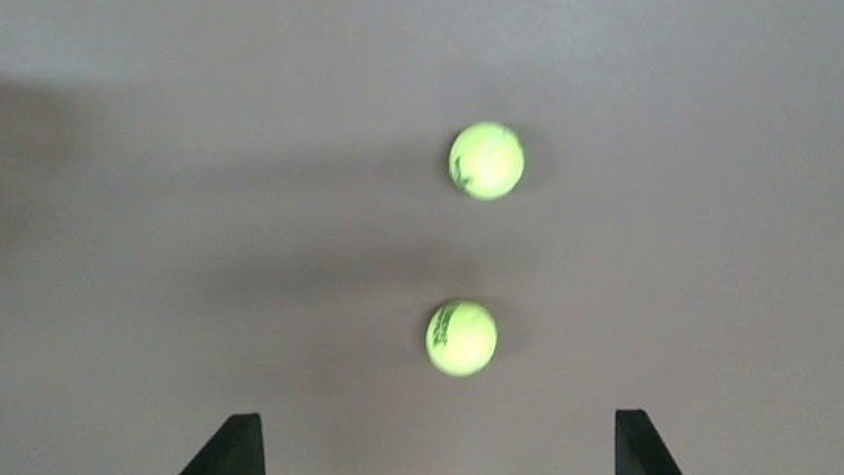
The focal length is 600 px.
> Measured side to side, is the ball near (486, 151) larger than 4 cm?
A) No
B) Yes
B
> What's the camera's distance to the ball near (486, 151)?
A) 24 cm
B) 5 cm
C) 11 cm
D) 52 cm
D
